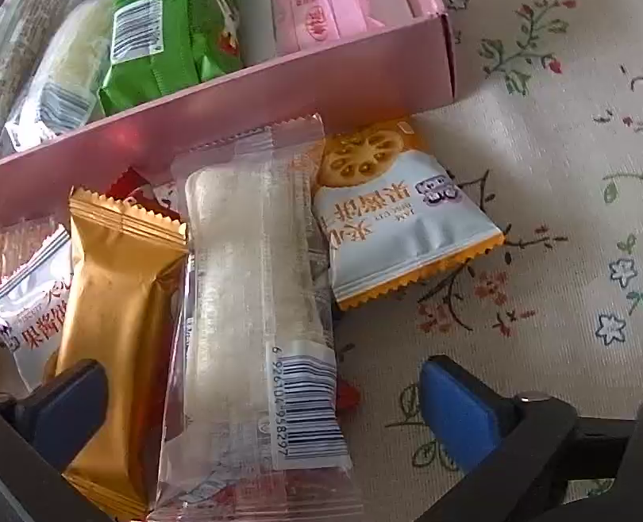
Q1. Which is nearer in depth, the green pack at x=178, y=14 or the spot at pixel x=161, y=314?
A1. It looks like the spot at pixel x=161, y=314 is nearer.

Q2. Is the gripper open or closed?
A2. Open

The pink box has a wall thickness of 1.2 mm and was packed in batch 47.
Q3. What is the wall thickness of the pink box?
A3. The pink box has a wall thickness of 1.2 mm.

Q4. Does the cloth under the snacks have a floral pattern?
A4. Yes, it does

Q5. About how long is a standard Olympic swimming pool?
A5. A standard Olympic swimming pool is 50 metres long.

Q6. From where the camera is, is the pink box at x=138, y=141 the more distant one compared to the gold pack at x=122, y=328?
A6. Yes

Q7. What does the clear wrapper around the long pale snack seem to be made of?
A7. Thin plastic film

